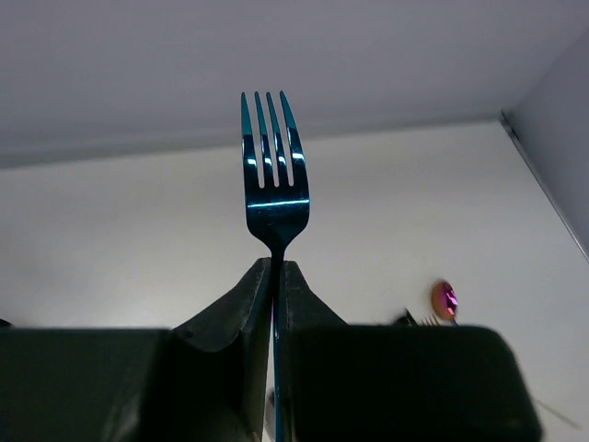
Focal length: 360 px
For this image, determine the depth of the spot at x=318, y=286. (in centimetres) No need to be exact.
48 centimetres

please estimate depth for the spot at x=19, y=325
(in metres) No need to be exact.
0.40 metres

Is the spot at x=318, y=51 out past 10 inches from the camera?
yes

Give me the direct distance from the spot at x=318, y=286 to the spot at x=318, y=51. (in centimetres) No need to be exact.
30 centimetres

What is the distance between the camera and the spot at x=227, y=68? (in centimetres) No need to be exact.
45 centimetres

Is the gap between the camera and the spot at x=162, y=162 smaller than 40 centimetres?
no

